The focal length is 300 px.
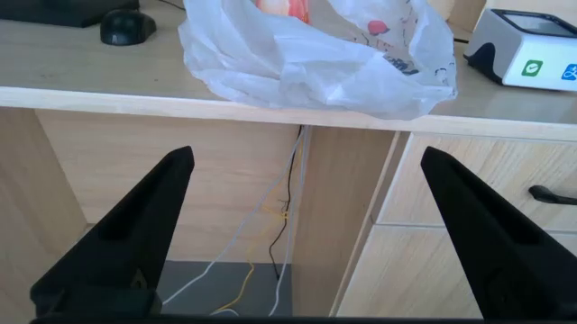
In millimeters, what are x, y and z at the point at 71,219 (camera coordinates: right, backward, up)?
(-684, -947, -164)

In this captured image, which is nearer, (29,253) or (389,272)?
(389,272)

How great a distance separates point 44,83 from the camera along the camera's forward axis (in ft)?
0.907

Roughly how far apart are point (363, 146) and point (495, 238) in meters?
0.310

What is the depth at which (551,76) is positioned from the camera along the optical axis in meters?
0.334

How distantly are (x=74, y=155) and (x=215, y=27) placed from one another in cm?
81.9

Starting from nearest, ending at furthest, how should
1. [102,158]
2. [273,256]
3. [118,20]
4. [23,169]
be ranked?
1. [118,20]
2. [23,169]
3. [102,158]
4. [273,256]

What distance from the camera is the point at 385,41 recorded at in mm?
408

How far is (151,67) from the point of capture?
32.7cm

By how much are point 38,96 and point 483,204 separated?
1.137 ft

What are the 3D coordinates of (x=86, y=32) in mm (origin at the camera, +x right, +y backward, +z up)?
(-283, -418, 194)

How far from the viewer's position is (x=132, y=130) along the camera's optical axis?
810mm

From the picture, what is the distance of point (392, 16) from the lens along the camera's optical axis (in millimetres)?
387

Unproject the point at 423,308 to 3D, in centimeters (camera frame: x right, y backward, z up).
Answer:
(23.7, -49.7, -23.9)

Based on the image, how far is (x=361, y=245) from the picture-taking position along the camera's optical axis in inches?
16.17

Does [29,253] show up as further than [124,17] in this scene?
Yes

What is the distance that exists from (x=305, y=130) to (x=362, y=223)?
0.417m

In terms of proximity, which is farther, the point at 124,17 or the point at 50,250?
the point at 50,250

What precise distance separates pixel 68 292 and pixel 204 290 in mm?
1086

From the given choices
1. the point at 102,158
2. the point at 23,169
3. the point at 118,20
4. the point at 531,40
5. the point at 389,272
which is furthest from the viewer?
the point at 102,158

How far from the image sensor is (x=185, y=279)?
106.1 cm

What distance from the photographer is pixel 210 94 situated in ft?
0.910

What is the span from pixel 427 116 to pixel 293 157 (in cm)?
58.3
